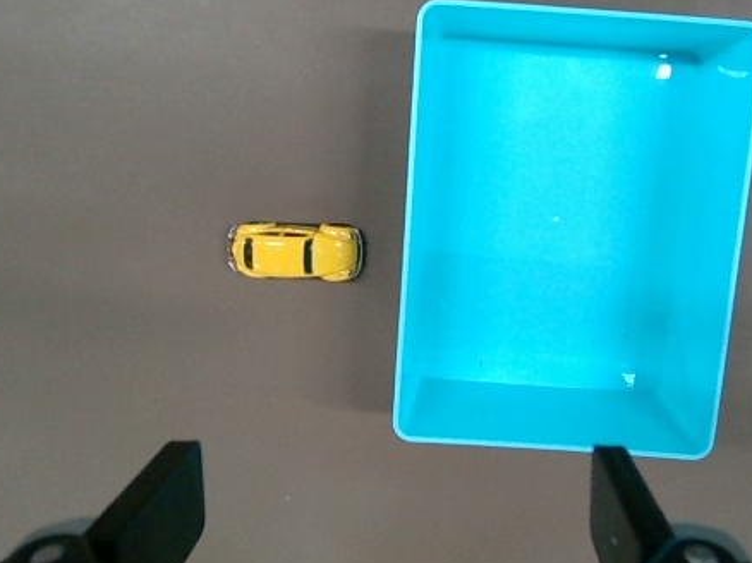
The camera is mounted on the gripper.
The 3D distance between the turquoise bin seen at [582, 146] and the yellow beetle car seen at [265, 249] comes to 277 millimetres.
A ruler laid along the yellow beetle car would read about 114 millimetres.
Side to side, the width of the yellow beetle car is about 44 millimetres.
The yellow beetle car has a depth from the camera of 543 millimetres.
